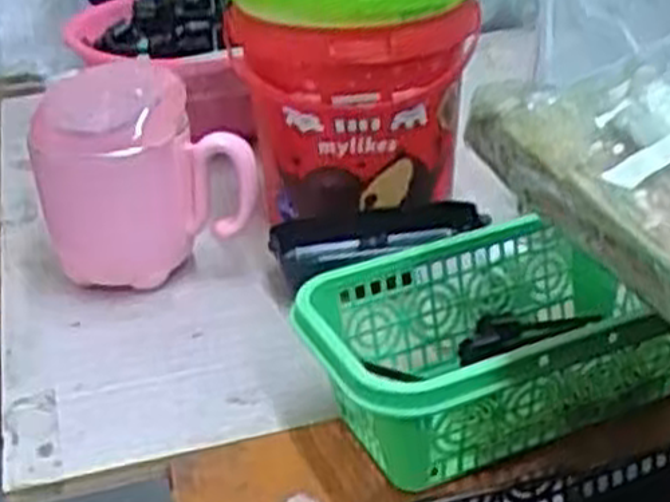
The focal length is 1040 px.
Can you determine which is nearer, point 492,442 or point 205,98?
point 492,442

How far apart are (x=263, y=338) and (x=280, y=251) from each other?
58mm

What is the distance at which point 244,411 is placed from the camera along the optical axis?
0.446 meters

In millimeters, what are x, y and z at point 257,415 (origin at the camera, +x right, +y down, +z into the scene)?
(-33, 70, 442)

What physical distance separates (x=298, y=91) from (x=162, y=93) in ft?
0.223

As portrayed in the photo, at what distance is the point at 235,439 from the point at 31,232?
269 millimetres

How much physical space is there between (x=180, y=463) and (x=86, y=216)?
16.4 centimetres

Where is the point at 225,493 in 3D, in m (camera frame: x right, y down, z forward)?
(-0.041, 0.092, 0.397)

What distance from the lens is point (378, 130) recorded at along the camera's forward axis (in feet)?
1.729

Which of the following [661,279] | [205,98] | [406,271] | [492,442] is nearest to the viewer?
[661,279]

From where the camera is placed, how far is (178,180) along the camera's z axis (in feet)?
1.666

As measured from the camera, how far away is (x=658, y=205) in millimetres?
286

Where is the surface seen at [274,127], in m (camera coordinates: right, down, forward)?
(-0.032, -0.065, 0.546)

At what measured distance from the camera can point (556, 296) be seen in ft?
1.543

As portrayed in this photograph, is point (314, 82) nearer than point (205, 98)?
Yes

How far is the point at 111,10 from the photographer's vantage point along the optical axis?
2.492 feet

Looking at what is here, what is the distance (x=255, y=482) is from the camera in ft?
1.319

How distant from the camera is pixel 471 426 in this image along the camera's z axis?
379 mm

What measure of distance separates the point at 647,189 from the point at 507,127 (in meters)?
0.075

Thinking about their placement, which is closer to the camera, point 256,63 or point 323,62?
point 323,62

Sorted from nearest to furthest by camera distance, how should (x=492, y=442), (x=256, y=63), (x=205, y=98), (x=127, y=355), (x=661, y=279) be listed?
(x=661, y=279)
(x=492, y=442)
(x=127, y=355)
(x=256, y=63)
(x=205, y=98)

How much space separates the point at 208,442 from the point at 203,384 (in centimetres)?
4.0

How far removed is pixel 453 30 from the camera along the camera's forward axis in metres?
0.521
